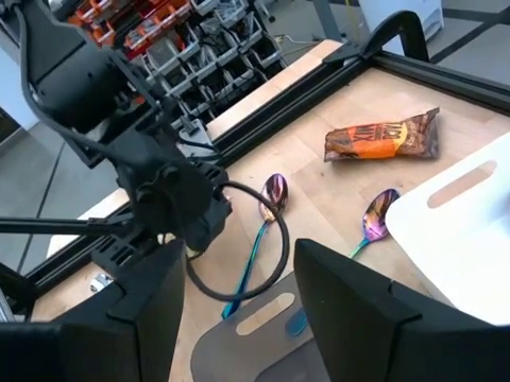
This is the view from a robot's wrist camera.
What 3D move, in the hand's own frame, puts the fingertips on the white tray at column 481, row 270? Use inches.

right: 8.2 inches / down: 3.8 inches / forward: 5.3 inches

